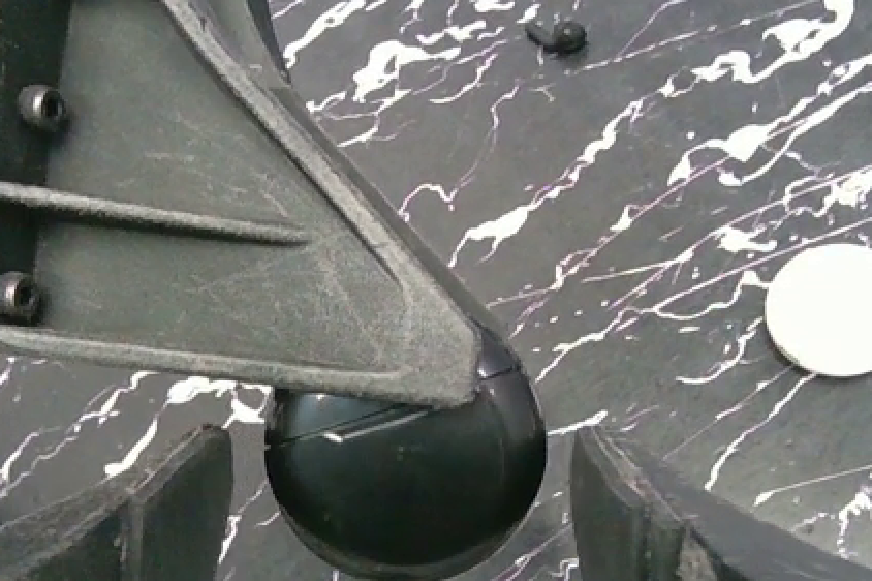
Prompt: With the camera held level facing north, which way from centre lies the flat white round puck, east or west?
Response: East

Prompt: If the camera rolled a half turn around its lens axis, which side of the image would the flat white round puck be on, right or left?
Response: Left

